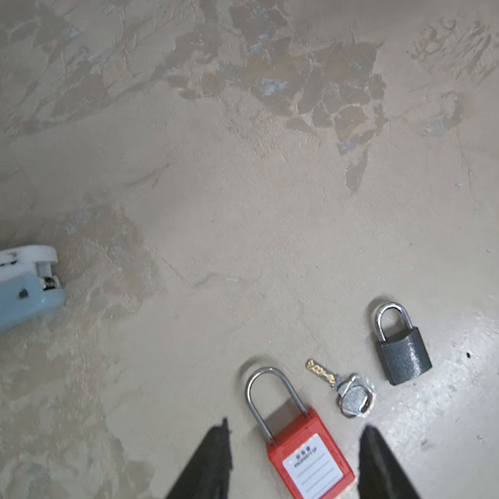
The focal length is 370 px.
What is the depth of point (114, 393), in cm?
23.7
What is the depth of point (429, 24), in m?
0.30
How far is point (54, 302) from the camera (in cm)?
22.2
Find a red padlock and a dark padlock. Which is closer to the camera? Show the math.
Red padlock: pixel (306, 457), depth ≈ 22.8 cm
Dark padlock: pixel (404, 355), depth ≈ 25.2 cm
Comparison: 22.8 < 25.2
Closer to the camera: red padlock
